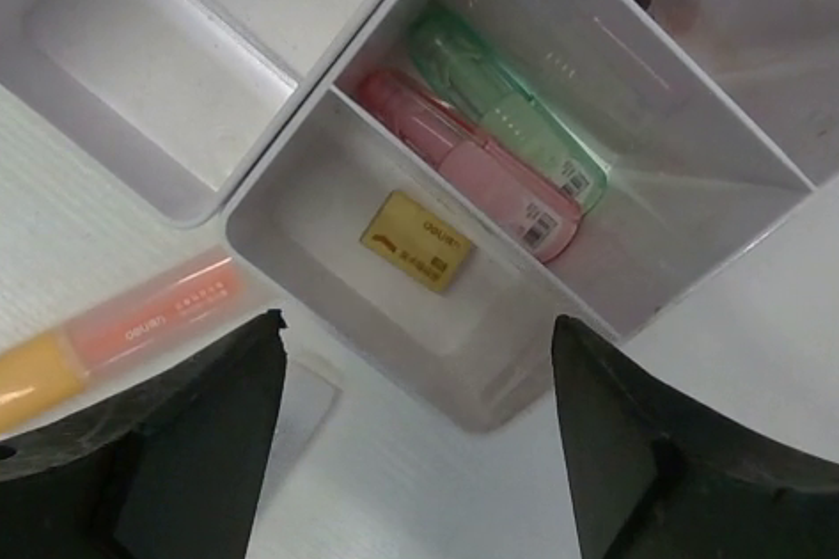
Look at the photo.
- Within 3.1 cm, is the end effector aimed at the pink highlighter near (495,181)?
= no
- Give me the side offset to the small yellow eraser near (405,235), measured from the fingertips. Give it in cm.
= left by 0.7
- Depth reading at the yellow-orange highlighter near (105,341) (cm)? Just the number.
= 22.5
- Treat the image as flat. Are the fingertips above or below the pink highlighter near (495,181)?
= below
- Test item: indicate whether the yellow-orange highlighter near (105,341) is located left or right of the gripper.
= left
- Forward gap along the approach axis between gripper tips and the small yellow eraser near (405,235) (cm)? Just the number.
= 7.2
